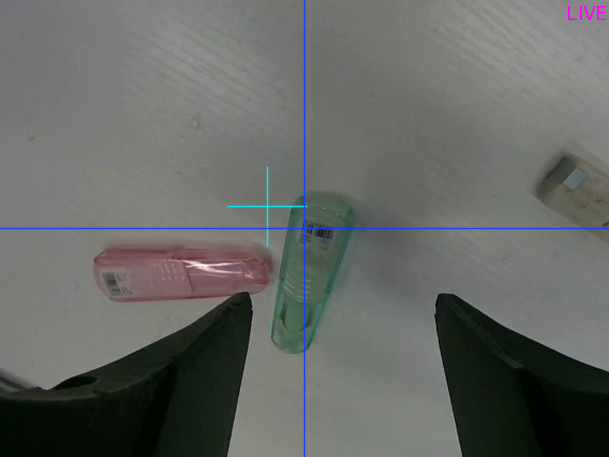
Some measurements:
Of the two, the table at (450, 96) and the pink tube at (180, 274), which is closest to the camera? table
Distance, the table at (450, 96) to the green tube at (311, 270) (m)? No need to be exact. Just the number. 0.09
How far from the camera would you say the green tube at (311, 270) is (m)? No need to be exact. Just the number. 0.19
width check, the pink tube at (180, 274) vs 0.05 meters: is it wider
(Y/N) N
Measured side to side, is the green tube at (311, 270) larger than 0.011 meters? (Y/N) Y
